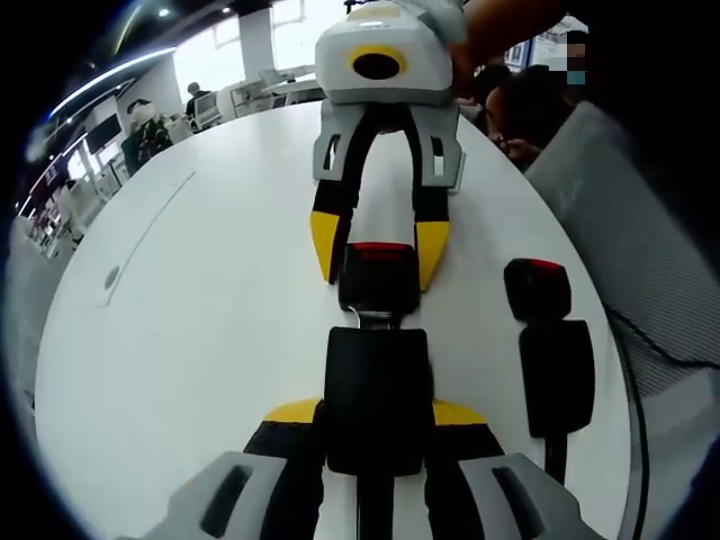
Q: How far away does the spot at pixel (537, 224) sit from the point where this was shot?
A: 21.9 centimeters
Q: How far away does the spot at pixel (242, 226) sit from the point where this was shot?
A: 21.4 centimeters
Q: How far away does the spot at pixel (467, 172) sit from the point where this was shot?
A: 27.1 centimeters
